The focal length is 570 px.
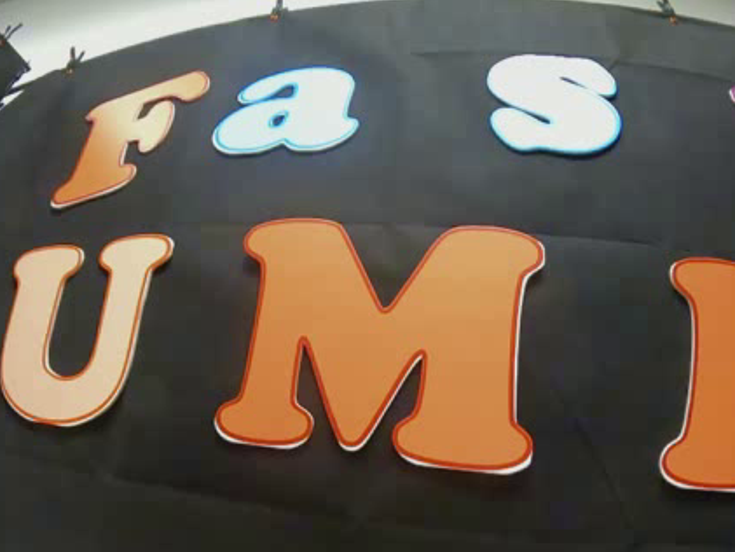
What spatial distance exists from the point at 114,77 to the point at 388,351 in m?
0.94

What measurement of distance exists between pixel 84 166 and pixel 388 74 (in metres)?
0.55

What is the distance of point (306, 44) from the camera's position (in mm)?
962

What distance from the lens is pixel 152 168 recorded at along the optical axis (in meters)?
0.85

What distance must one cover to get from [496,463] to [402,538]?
0.14m

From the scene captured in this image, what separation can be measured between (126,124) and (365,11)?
512 millimetres

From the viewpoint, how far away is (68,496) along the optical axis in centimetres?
60.0

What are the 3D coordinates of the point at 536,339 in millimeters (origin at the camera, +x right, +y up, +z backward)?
(183, -71, -582)

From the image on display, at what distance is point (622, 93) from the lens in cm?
74.8

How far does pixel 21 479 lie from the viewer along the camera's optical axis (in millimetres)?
617

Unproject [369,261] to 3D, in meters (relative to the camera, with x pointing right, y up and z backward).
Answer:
(0.002, 0.021, -0.669)

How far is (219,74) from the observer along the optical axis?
968 mm

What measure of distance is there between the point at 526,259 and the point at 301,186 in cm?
32.1

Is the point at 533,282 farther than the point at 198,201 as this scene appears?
No

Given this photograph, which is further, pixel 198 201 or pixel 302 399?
pixel 198 201

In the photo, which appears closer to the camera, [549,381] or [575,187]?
[549,381]

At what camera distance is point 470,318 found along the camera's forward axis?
607mm

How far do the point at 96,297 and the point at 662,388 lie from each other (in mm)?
742

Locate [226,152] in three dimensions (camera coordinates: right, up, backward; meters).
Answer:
(-0.210, 0.225, -0.833)

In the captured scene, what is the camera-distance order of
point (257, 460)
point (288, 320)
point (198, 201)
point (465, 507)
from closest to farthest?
1. point (465, 507)
2. point (257, 460)
3. point (288, 320)
4. point (198, 201)

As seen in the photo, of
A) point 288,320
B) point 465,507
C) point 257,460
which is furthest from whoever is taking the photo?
point 288,320

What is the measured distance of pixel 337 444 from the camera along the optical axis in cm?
58.3

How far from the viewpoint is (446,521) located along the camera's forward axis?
52.9cm
